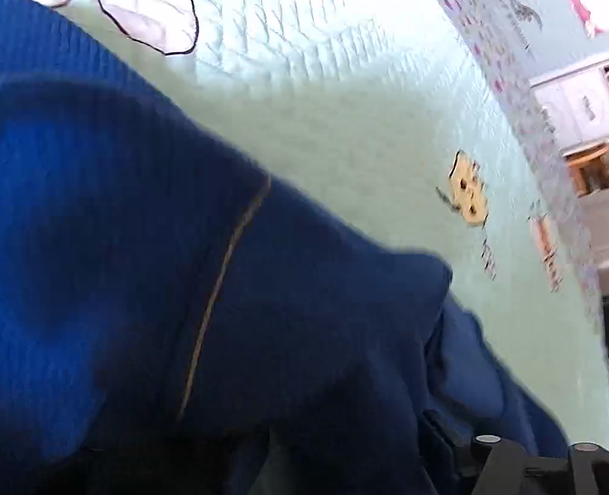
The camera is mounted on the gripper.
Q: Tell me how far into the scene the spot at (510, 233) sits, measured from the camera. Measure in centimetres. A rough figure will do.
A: The spot at (510, 233) sits about 41 centimetres away.
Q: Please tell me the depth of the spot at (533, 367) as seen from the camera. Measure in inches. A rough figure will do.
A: About 14 inches from the camera.
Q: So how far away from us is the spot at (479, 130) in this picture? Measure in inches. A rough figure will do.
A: That's 17 inches.
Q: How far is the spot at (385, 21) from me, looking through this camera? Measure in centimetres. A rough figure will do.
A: Maybe 33 centimetres.
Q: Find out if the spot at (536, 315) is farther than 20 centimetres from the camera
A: Yes.
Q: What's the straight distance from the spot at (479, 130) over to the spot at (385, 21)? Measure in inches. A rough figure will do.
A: About 7 inches.
